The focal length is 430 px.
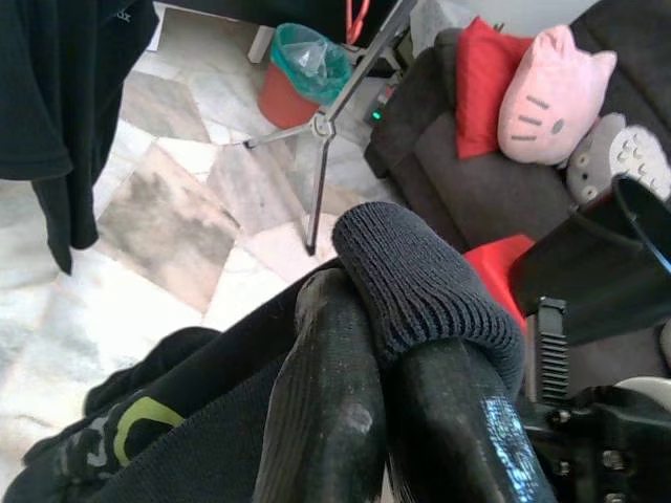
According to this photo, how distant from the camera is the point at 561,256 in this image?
872 millimetres

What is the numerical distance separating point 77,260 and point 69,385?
0.878 feet

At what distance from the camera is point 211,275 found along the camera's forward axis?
1.060 metres

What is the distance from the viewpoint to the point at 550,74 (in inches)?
44.72

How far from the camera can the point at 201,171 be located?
1208mm

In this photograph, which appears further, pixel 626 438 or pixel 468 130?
pixel 468 130

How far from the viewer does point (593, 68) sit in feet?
4.046

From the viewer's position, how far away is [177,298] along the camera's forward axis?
38.88 inches

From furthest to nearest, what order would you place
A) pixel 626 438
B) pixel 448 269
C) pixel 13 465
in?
pixel 13 465, pixel 626 438, pixel 448 269

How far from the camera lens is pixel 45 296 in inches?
33.62

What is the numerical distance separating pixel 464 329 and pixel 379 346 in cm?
1.3

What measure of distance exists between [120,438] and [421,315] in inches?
5.26

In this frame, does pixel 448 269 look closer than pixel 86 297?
Yes

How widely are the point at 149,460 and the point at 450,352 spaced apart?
9.5 cm

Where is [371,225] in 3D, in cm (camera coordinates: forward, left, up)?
(8.6, -0.6, 0.5)

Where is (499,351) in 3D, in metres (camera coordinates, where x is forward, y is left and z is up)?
(0.067, -0.025, -0.016)

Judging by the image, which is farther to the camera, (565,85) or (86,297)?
(565,85)

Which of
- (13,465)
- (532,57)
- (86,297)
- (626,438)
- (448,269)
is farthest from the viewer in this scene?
(532,57)

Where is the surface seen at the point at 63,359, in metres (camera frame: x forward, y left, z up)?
(0.817, 0.542, -0.216)

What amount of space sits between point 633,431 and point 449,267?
0.110m

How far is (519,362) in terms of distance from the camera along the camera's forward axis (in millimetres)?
71

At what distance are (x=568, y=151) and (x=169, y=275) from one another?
4.021 feet

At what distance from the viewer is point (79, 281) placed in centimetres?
89.8
